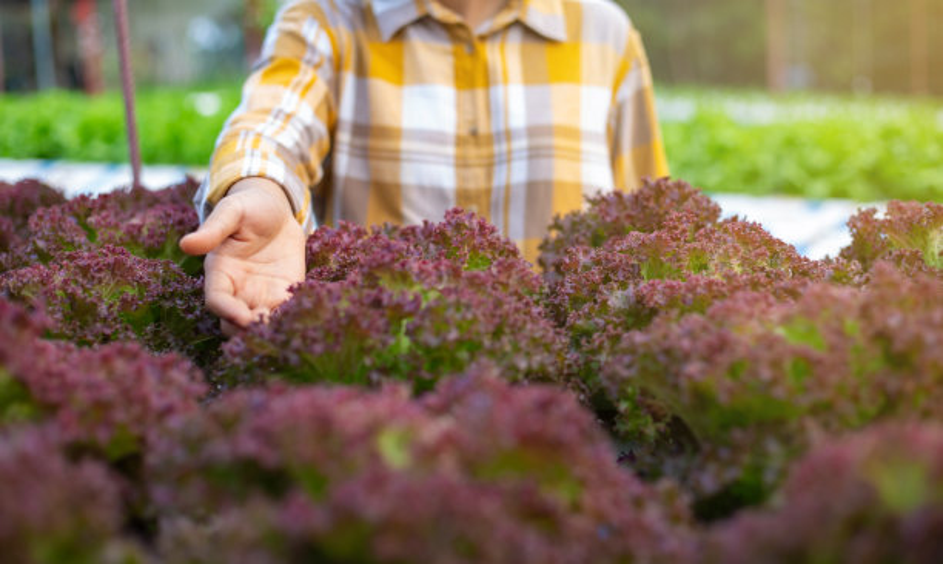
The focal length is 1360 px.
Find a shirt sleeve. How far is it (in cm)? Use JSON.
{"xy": [635, 120], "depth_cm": 172.9}
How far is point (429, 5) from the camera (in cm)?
156.7
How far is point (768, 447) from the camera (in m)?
0.90
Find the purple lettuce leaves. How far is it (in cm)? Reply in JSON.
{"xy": [398, 333], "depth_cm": 101.5}
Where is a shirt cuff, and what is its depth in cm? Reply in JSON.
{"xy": [259, 170], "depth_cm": 126.4}
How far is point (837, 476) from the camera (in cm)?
78.4
